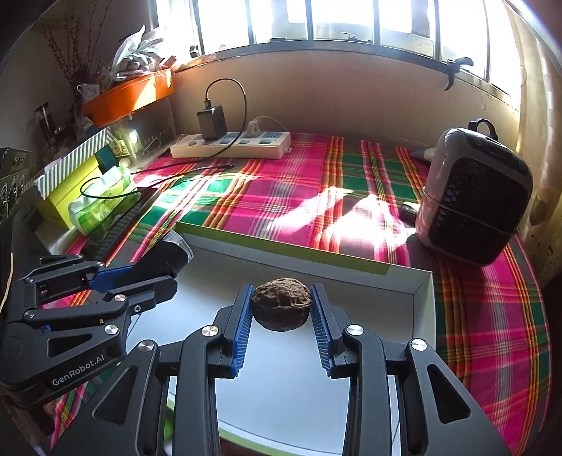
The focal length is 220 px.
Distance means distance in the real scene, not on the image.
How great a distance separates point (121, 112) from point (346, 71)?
0.488 meters

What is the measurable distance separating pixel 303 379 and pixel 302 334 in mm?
36

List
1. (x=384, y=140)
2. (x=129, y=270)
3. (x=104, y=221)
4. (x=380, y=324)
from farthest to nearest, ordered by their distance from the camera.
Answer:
(x=384, y=140) → (x=104, y=221) → (x=380, y=324) → (x=129, y=270)

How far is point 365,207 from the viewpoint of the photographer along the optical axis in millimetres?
247

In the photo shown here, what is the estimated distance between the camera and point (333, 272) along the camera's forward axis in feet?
0.578

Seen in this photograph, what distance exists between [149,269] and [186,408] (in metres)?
0.116

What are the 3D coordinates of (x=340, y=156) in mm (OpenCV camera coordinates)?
(106, -136, 347)

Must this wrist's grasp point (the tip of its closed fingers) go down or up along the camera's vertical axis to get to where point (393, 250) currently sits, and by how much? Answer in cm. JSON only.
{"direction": "up", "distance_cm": 2.0}

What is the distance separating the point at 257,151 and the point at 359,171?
172mm

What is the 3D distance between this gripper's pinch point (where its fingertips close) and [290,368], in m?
0.059

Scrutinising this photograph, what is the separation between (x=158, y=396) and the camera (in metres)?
0.049

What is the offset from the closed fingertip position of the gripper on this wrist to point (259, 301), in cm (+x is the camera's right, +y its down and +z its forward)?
(-1.1, -0.3, -2.5)

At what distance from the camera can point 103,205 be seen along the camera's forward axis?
0.876 ft

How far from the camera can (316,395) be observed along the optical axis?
4.61 inches

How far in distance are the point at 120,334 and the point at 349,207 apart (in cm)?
25.0

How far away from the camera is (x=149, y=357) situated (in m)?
0.057

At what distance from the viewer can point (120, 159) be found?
1.457ft

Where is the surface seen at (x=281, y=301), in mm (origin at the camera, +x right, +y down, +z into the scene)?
(1, 32, 100)

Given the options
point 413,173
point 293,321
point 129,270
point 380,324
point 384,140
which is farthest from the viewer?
point 384,140

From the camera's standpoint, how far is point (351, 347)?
7.2 centimetres

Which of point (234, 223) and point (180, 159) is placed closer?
point (234, 223)

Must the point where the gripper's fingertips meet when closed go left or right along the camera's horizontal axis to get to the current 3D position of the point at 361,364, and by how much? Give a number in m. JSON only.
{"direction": "right", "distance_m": 0.026}

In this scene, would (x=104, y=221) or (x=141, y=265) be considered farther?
(x=104, y=221)

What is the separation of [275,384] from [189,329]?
83 millimetres

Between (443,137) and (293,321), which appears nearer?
(293,321)

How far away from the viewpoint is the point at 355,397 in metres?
0.048

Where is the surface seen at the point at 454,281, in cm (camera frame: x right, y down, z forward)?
(17.8, 4.7, 16.2)
